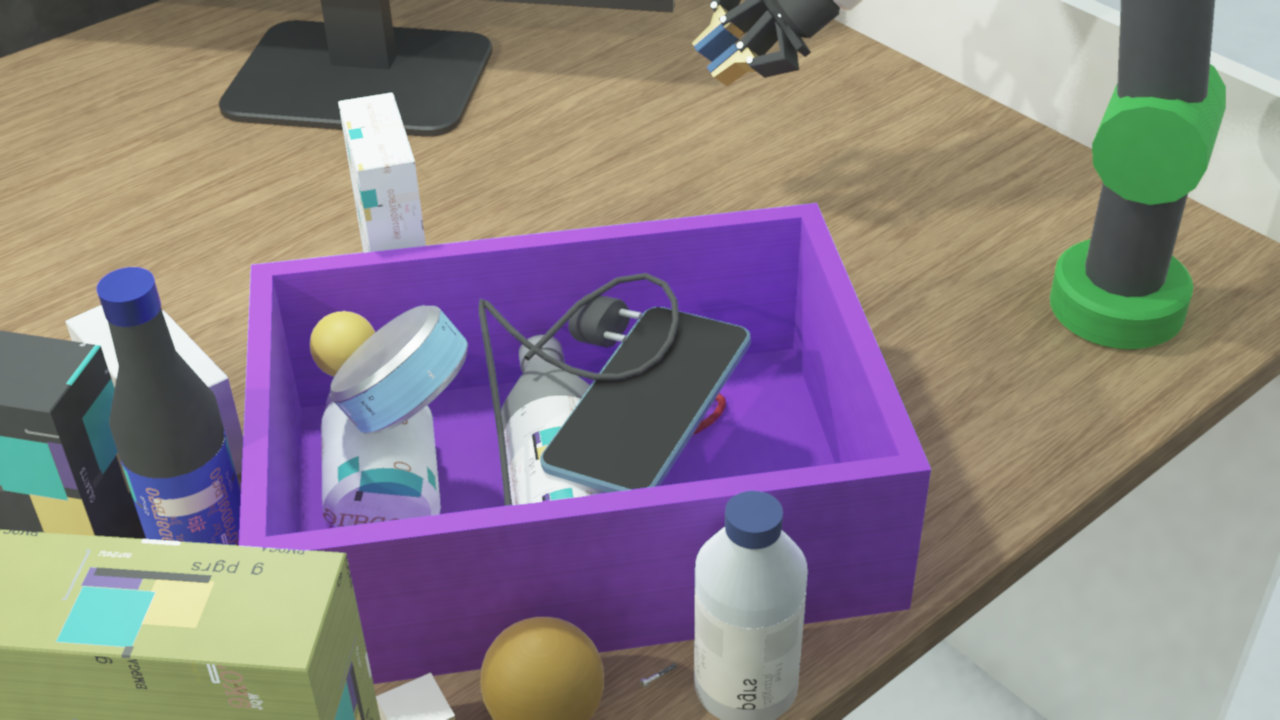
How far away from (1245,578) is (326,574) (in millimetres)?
1043

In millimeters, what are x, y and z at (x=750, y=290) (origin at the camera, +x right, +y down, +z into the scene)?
(77, -48, 1085)

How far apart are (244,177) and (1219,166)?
79.4 centimetres

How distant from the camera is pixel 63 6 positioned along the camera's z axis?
148.2 centimetres

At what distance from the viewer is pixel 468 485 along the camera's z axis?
3.373ft

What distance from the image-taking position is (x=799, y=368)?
1.111 metres

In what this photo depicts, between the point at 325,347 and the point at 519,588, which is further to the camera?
the point at 325,347

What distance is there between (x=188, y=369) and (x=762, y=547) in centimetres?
33.5

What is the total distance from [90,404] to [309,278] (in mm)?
173

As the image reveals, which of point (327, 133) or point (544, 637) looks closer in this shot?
point (544, 637)

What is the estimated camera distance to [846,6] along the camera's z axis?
1127mm

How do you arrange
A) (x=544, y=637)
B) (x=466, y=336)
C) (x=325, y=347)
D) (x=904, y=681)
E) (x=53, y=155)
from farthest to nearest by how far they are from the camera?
(x=904, y=681), (x=53, y=155), (x=466, y=336), (x=325, y=347), (x=544, y=637)

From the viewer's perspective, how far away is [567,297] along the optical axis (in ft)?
3.486

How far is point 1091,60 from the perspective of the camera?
1.280 m

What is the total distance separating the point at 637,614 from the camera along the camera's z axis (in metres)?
0.908

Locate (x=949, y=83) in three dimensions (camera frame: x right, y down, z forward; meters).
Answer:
(0.279, -0.249, 1.404)

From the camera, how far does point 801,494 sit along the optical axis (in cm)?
86.4
